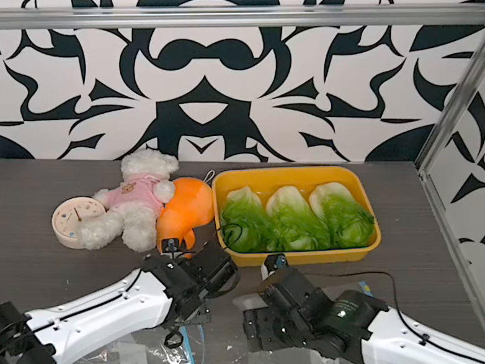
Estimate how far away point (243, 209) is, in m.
1.009
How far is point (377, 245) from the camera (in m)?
0.991
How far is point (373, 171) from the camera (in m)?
1.255
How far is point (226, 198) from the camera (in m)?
1.083
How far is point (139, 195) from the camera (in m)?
1.052
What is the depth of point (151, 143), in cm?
122.1
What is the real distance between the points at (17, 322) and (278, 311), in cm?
34.7
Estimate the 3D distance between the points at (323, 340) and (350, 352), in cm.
3.5
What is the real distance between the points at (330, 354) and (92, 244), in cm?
56.6
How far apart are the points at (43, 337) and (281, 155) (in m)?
0.938
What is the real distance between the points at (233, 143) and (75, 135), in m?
0.407
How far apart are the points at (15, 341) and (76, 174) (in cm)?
76.6
